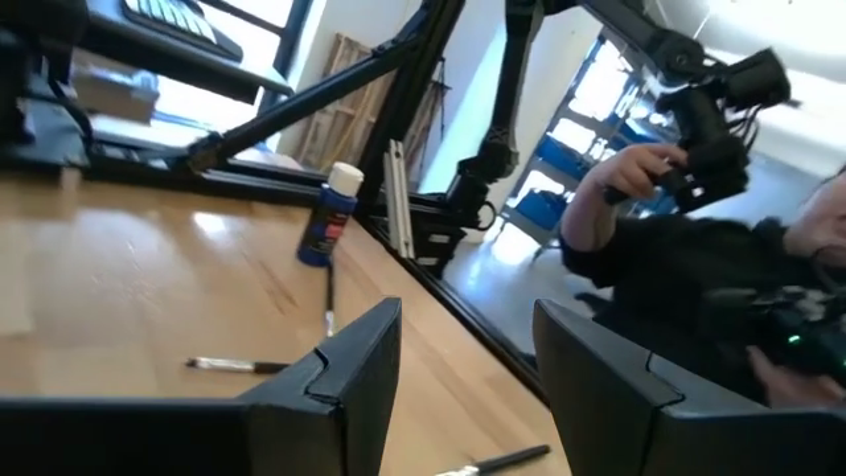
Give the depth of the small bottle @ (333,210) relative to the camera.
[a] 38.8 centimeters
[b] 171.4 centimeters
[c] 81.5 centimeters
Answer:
a
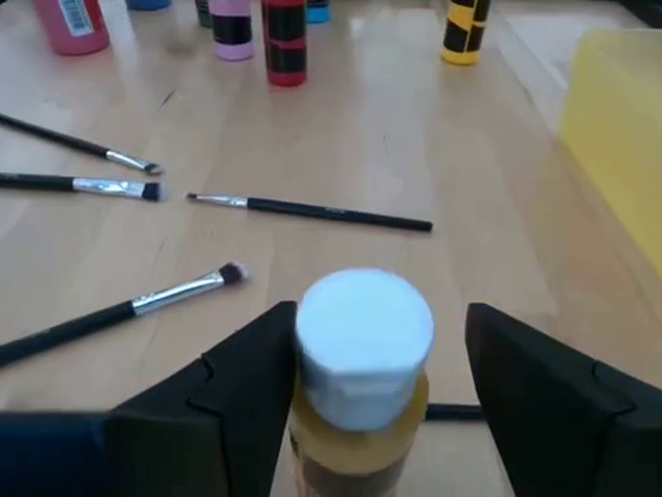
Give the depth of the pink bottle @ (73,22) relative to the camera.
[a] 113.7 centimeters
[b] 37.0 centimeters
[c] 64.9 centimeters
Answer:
b
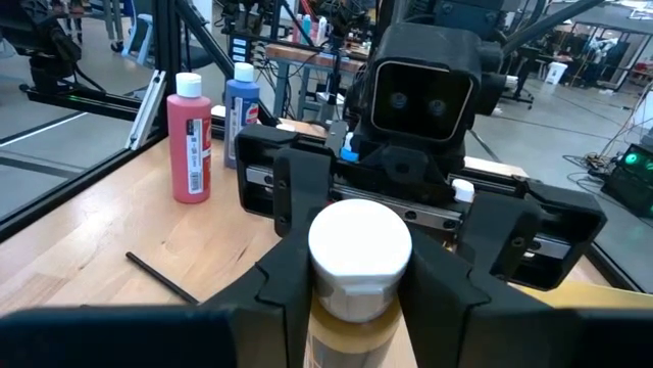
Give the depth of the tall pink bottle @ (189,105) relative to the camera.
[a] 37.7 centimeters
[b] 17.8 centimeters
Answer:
a
